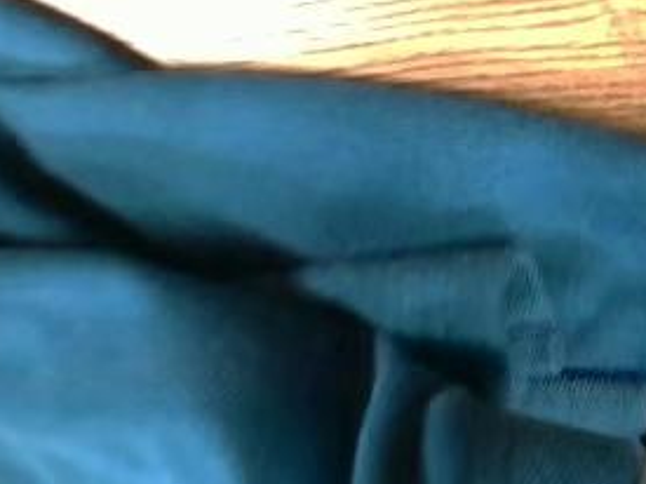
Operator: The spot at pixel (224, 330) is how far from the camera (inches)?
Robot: Approx. 6.9 inches.
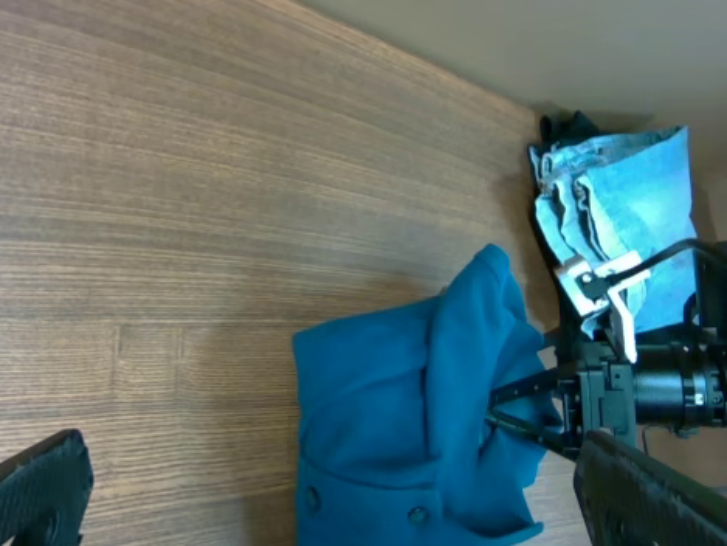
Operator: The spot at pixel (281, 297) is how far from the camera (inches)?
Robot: Approx. 13.7 inches.
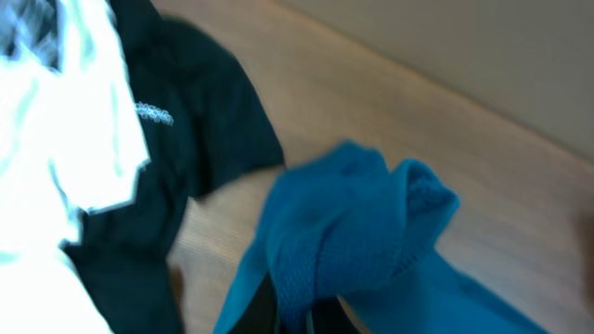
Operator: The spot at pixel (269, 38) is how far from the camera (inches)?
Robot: Approx. 17.8 inches.
